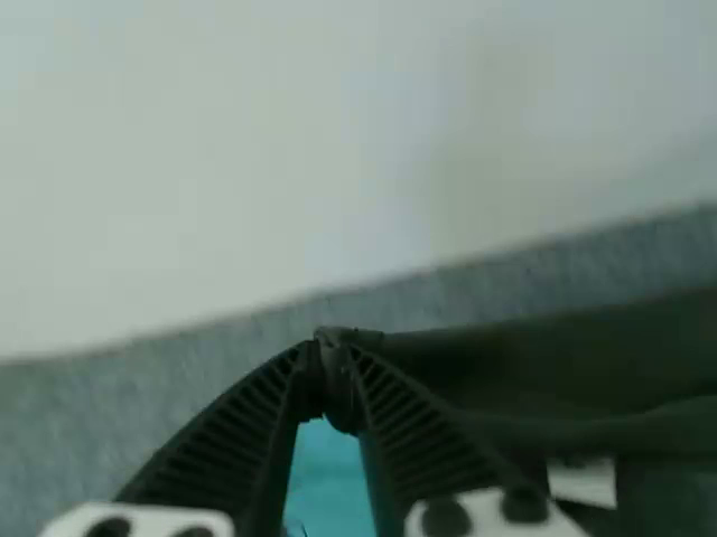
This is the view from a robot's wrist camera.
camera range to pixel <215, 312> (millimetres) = 380
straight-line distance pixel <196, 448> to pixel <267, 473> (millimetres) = 14
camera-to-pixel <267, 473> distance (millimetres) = 90
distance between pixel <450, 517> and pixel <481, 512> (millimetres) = 5
